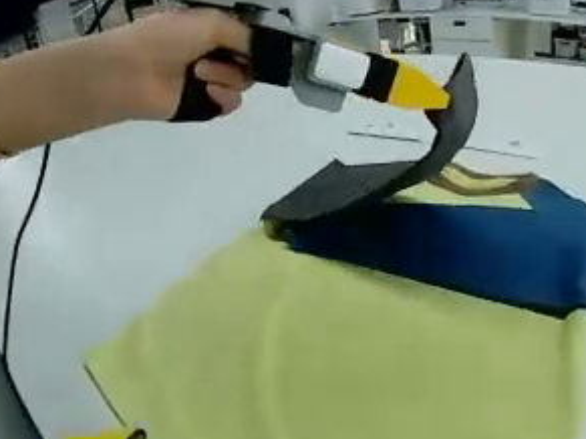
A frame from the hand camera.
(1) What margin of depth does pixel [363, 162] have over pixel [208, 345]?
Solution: 0.228 metres
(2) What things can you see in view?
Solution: I can see a hand and forearm, a hand-held gripper with a yellow tip, a yellow-green, navy and grey garment, a white table and a black cable.
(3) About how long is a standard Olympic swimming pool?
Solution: A standard Olympic swimming pool is 50 metres long.
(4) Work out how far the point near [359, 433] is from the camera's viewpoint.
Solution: 0.228 metres
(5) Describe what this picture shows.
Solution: A person is using a hand-held gripper with a yellow tip to lift a dark grey part of a yellow-green and navy garment lying on a white table.
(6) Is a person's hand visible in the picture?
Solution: Yes, a hand is visible holding a gripper device.
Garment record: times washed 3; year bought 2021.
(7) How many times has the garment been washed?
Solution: 3 times
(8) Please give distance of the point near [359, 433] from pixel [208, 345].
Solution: 0.147 metres
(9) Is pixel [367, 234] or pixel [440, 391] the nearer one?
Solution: pixel [440, 391]
